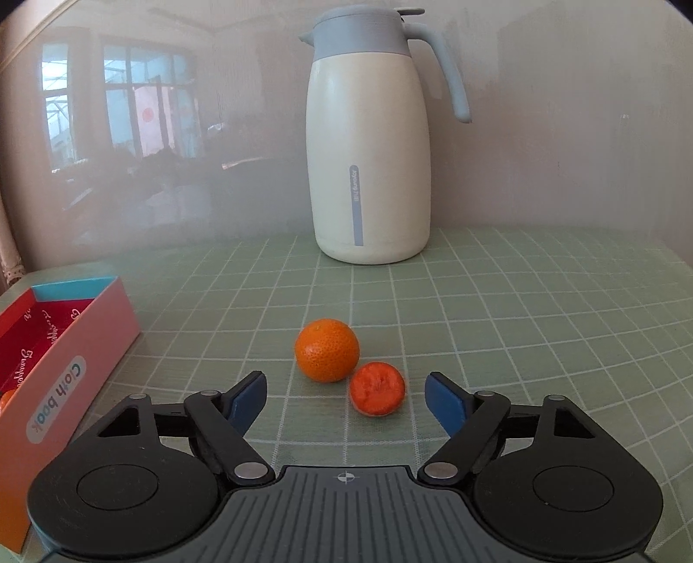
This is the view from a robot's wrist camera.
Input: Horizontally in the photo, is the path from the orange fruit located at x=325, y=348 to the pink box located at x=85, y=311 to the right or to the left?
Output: left
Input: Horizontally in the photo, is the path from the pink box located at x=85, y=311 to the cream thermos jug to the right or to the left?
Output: right
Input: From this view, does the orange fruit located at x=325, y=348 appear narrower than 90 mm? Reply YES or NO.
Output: YES
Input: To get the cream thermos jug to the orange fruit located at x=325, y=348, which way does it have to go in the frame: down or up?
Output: down
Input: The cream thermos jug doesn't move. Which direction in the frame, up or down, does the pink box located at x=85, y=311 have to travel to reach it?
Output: up
